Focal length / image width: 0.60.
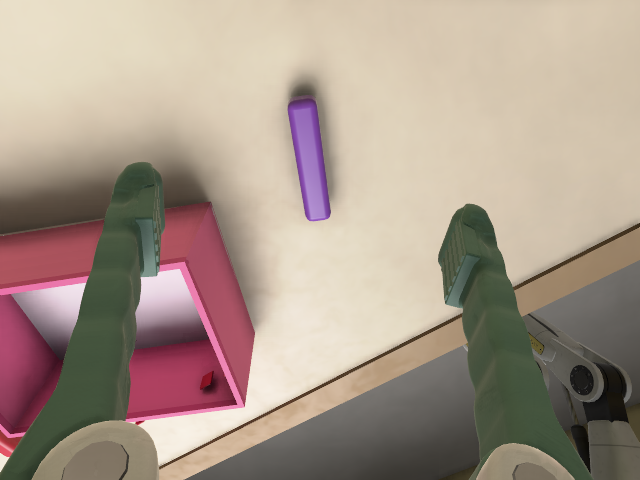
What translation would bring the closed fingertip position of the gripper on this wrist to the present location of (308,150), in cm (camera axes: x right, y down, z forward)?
(-0.4, -5.6, 11.8)

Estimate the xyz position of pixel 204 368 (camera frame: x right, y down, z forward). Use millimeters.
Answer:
(-114, 127, 386)

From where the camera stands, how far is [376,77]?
289 mm

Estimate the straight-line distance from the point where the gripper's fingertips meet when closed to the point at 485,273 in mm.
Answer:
77

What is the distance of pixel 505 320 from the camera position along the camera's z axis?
4.53 inches

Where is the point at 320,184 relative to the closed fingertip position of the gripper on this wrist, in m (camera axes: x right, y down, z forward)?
(0.005, -0.033, 0.133)

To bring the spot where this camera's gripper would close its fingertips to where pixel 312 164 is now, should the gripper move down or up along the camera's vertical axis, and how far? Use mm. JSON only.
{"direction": "up", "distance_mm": 47}

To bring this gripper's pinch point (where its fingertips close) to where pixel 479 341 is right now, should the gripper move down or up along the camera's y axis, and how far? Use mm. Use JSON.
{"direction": "down", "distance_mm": 42}

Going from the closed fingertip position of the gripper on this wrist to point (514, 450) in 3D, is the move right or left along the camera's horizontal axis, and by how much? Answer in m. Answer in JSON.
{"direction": "right", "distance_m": 0.042}

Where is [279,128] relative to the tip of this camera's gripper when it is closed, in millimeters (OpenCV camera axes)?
(-27, -76, 130)

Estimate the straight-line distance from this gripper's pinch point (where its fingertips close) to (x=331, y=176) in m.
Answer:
0.160

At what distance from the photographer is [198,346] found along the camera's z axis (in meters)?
0.413

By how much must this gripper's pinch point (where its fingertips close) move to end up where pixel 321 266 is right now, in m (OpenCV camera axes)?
(0.006, 0.037, 0.203)

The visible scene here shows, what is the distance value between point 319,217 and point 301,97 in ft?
0.312

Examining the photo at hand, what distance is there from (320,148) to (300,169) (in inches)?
0.88

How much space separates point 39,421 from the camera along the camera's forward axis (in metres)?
0.070

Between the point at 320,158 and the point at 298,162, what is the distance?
1.7 cm

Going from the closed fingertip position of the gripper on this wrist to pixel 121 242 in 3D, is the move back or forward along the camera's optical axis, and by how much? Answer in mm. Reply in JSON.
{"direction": "back", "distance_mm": 58}

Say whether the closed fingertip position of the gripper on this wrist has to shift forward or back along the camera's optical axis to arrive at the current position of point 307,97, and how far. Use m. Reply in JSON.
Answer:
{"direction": "forward", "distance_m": 0.105}

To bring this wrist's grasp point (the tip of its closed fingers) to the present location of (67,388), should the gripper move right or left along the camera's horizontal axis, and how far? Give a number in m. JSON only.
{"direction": "left", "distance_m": 0.045}
